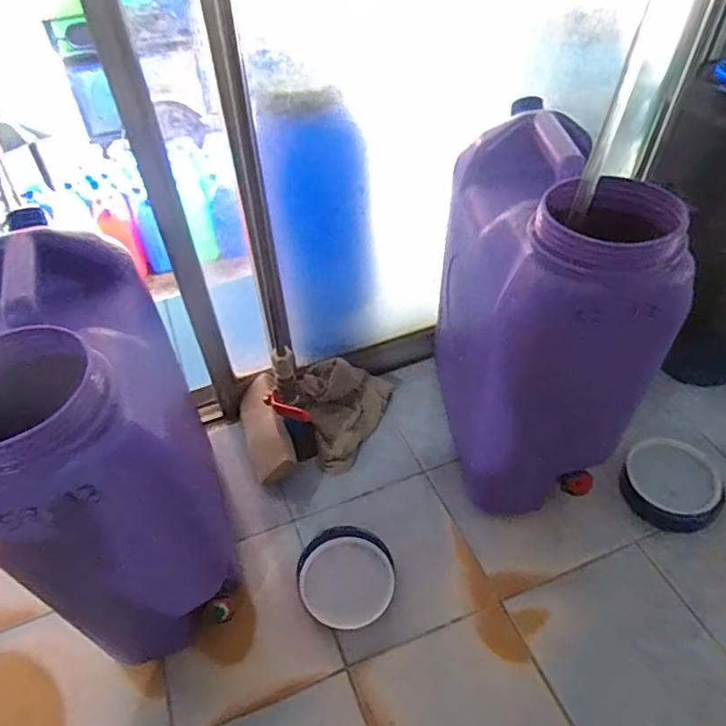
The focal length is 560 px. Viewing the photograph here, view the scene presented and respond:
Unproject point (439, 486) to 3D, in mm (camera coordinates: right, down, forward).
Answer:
(110, 178, 812)

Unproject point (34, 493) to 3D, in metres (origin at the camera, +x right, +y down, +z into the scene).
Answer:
(-0.226, 0.090, 0.372)

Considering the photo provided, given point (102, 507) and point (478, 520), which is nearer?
point (102, 507)

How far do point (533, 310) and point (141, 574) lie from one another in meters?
0.43

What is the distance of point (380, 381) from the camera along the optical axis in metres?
0.92

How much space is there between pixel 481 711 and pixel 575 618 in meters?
0.16

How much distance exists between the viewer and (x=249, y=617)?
0.66 m

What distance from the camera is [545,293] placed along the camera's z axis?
525 mm

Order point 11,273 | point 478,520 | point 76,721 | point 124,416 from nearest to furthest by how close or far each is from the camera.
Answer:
point 124,416 < point 11,273 < point 76,721 < point 478,520

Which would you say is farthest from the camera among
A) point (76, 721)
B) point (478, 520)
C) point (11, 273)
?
point (478, 520)

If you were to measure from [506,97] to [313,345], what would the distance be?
1.354 ft

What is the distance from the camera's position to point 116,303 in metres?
0.55

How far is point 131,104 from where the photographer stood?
1.837 feet

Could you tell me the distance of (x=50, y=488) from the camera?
1.234 feet

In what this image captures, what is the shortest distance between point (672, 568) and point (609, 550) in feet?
0.24

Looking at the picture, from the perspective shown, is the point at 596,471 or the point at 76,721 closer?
the point at 76,721

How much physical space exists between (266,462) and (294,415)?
0.371 ft

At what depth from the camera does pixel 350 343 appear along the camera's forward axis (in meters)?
0.87

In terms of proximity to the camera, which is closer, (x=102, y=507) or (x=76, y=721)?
(x=102, y=507)

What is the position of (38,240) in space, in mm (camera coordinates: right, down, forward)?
(-293, -110, 496)

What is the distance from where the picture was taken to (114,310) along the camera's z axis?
0.55m

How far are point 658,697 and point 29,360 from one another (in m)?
0.70

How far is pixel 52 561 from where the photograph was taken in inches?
16.47
